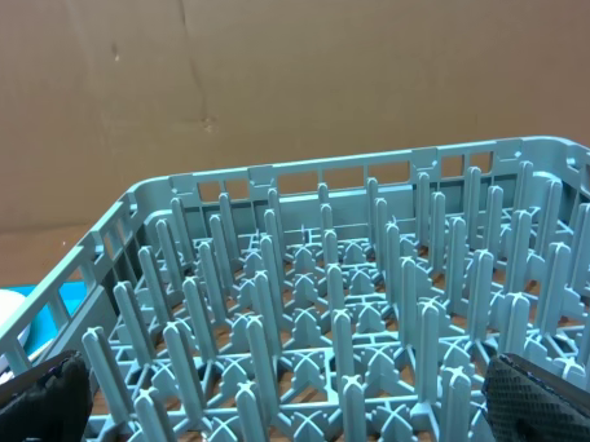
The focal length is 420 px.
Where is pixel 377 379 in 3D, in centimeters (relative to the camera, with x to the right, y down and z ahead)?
(5.9, 11.4, 30.2)

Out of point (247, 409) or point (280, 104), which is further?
point (280, 104)

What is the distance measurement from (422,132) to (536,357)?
36.1cm

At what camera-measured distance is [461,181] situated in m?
0.483

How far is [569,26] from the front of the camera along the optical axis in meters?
0.520

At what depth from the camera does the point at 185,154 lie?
602 mm

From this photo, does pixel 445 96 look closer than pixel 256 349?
No

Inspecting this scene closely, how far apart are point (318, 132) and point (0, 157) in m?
0.472

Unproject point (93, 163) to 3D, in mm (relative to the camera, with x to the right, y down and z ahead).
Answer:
(-297, -85, 611)

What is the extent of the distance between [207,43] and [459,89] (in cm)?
33.6

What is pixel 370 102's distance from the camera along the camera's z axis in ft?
1.854

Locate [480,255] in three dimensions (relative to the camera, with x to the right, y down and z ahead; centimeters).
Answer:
(12.8, 2.4, 29.1)

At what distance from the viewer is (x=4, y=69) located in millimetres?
555

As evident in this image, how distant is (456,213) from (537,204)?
0.086 metres

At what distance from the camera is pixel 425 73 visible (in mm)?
547

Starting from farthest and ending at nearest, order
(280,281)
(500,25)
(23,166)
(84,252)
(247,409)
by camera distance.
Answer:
(23,166), (500,25), (280,281), (84,252), (247,409)

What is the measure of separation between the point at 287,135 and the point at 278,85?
0.067m

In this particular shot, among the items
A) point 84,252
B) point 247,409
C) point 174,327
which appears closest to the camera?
point 247,409

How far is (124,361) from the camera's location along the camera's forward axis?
346 millimetres

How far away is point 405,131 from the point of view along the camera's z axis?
58.0 cm

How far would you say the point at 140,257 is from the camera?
366mm

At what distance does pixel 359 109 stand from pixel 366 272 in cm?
24.9

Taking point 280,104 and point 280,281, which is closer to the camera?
point 280,281
